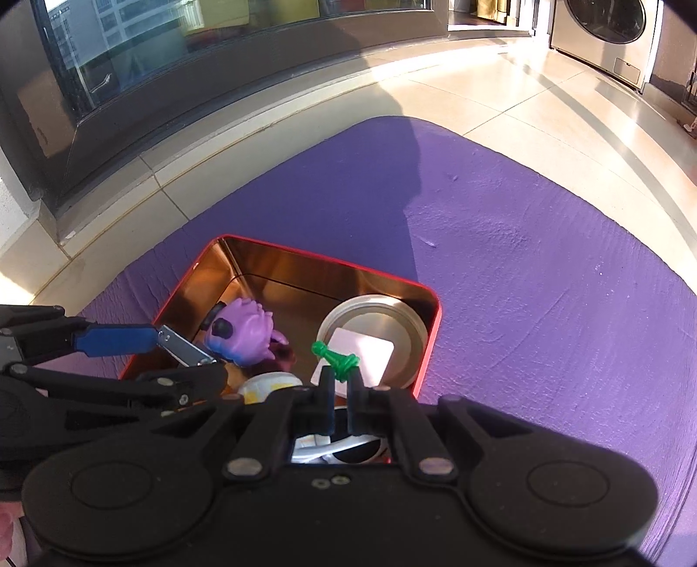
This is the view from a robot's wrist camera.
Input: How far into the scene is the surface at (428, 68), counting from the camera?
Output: Depth: 68.7 centimeters.
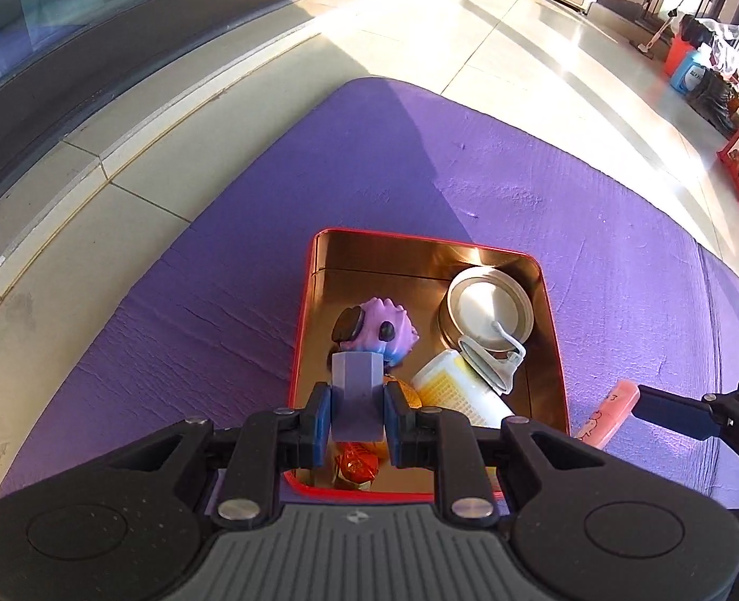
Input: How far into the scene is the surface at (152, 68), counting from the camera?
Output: Depth: 45.2 centimeters.
